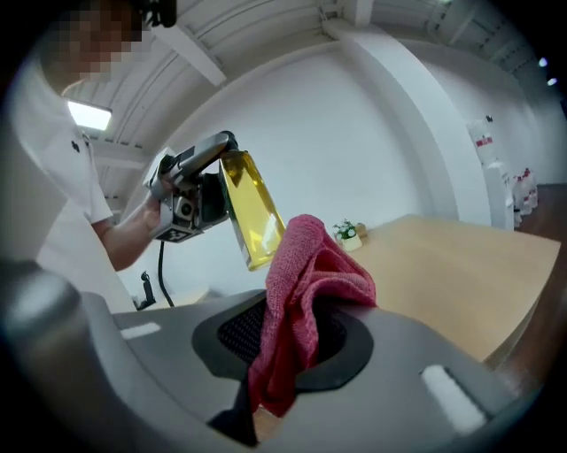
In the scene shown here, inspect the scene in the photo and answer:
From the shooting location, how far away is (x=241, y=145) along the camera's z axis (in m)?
1.066

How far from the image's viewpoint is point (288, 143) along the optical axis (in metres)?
0.973

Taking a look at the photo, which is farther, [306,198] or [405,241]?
[306,198]

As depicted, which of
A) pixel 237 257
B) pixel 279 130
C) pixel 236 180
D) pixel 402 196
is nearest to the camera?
pixel 236 180

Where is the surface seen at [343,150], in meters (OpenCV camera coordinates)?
(0.444, -0.554, 0.885)

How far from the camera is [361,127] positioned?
0.818 m

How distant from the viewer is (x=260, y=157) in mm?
1041

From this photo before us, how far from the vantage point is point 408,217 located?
75.8 cm

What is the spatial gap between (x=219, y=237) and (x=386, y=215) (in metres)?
1.485

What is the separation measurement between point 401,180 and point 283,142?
98.0cm

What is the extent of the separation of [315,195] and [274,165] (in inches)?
16.10

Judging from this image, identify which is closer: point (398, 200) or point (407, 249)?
point (407, 249)

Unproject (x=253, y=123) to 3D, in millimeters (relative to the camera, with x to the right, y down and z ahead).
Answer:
(-272, -901, 1011)

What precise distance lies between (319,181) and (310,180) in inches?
2.69

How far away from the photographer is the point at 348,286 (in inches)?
3.02

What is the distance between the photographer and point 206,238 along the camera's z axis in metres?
1.293

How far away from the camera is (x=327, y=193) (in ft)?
3.149

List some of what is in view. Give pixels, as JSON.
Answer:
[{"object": "bottle", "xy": [250, 208]}, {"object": "cloth", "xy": [300, 300]}]
